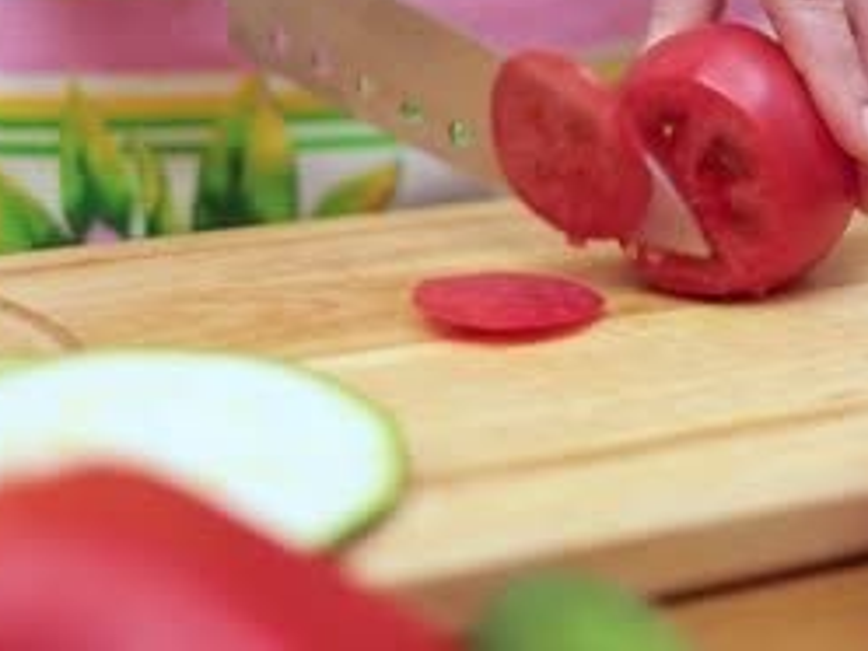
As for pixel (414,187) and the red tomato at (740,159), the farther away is pixel (414,187).
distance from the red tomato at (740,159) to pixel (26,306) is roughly 0.195 meters
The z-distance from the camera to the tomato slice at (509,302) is 0.844 meters.
